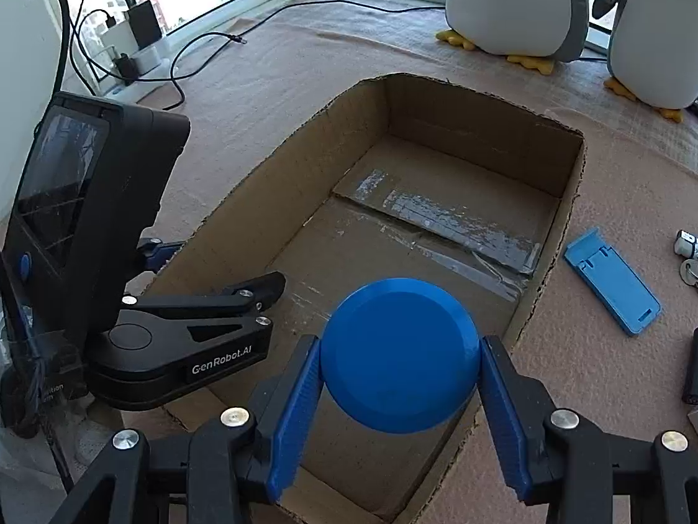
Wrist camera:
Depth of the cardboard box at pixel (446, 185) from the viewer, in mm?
About 277 millimetres from the camera.
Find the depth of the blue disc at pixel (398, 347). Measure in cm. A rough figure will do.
Close to 11 centimetres.
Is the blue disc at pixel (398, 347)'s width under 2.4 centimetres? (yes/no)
no
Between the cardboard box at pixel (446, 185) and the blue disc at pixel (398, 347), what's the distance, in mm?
roughly 186 millimetres
